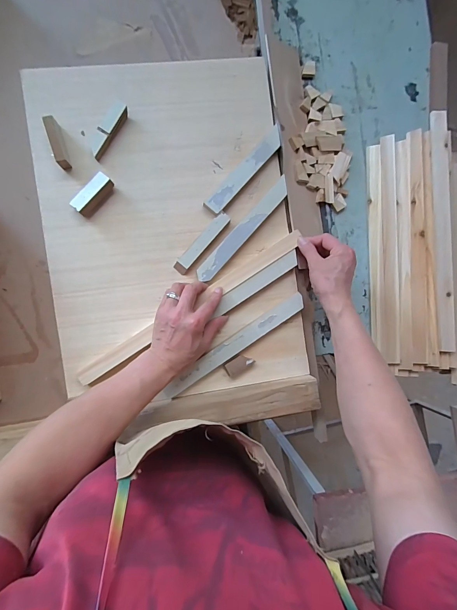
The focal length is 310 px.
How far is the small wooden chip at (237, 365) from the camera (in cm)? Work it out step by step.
Edge pixels: (228, 375), (252, 358)
Physical span ≈ 5.3 cm
Span in the image = √((252 − 228)² + (375 − 358)²) = 29 px
Depth = focal length × physical span / span in the image = 310 × 5.3 / 29 = 56.7 cm
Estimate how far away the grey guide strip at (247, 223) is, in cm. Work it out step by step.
Edge pixels: (286, 183), (199, 280)
Physical span ≈ 23.0 cm
Span in the image = √((286 − 199)² + (280 − 183)²) = 130 px
Depth = focal length × physical span / span in the image = 310 × 23.0 / 130 = 54.8 cm
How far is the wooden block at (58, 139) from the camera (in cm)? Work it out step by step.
Edge pixels: (48, 115), (66, 171)
Physical span ≈ 9.6 cm
Span in the image = √((66 − 48)² + (171 − 115)²) = 59 px
Depth = focal length × physical span / span in the image = 310 × 9.6 / 59 = 50.4 cm
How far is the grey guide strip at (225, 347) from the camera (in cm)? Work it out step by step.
Edge pixels: (156, 400), (301, 299)
Physical span ≈ 31.0 cm
Span in the image = √((301 − 156)² + (400 − 299)²) = 177 px
Depth = focal length × physical span / span in the image = 310 × 31.0 / 177 = 54.3 cm
